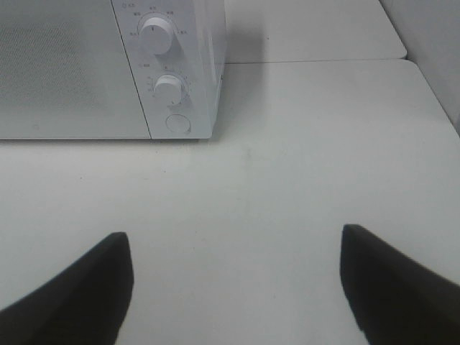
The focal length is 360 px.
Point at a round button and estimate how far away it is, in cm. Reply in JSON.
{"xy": [157, 31], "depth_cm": 39.8}
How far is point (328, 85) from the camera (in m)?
0.64
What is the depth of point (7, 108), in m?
0.51
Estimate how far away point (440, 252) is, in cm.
40.0
